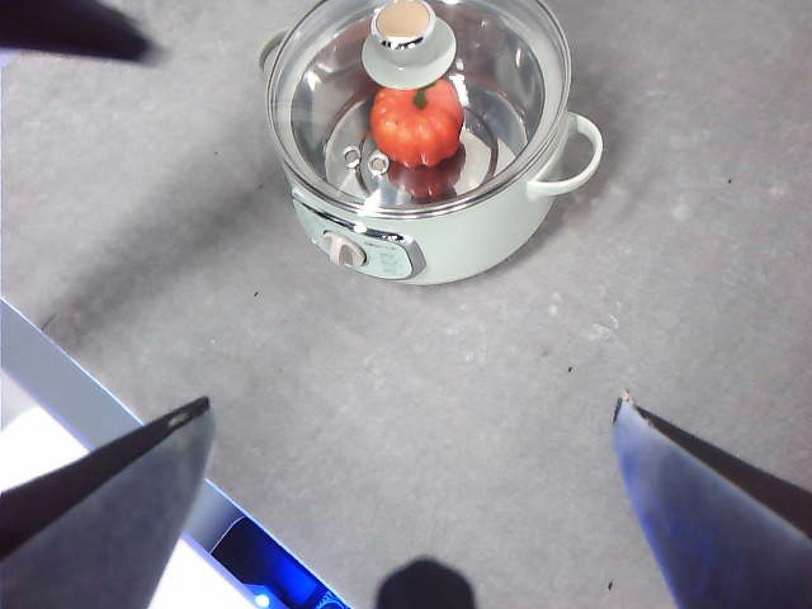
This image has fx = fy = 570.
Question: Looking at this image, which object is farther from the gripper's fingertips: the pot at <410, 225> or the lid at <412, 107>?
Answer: the lid

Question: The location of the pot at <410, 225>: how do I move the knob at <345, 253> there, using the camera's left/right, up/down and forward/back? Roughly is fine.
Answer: 5 cm to the right, 2 cm up and 4 cm back

